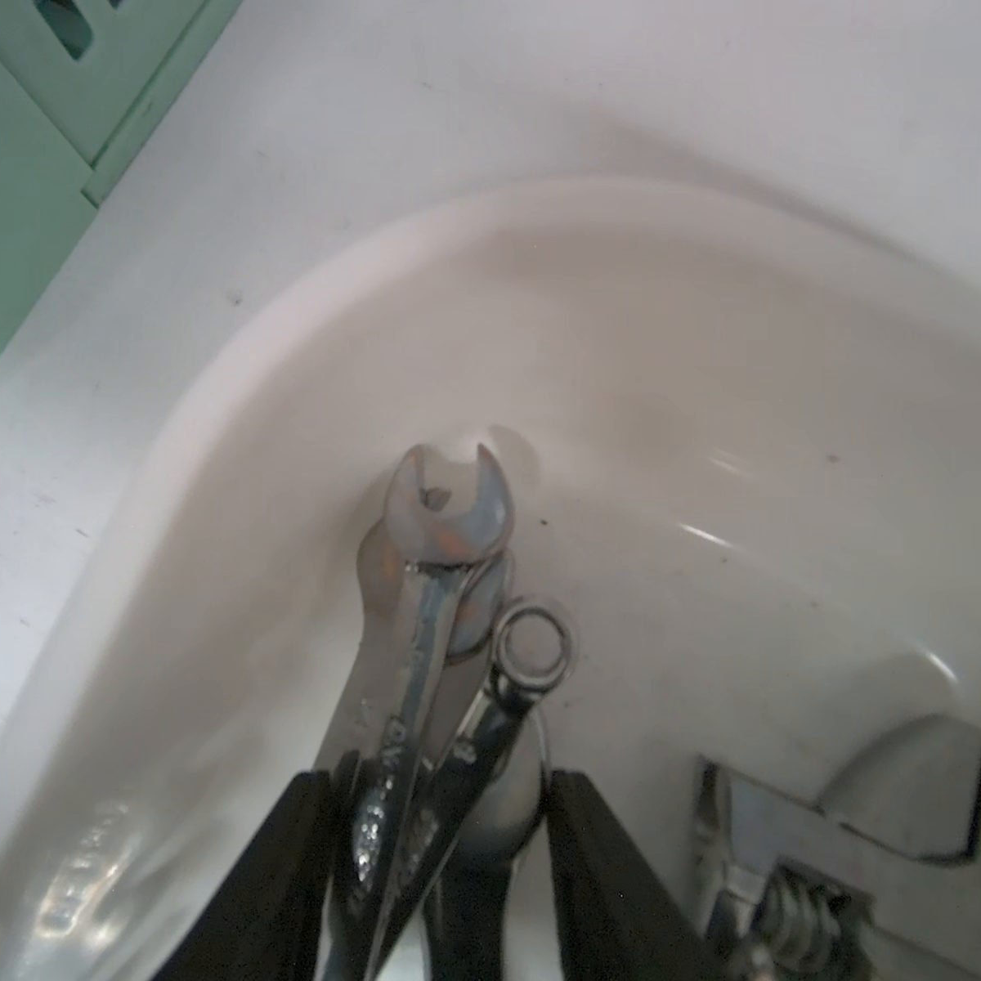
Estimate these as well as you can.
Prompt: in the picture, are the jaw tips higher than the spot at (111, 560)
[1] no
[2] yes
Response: [1]

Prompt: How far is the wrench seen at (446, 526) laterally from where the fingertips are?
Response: Right: 0.002 m.

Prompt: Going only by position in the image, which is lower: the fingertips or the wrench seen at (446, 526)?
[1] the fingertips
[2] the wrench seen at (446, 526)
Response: [1]

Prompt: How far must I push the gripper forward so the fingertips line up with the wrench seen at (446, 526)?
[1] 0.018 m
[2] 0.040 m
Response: [1]

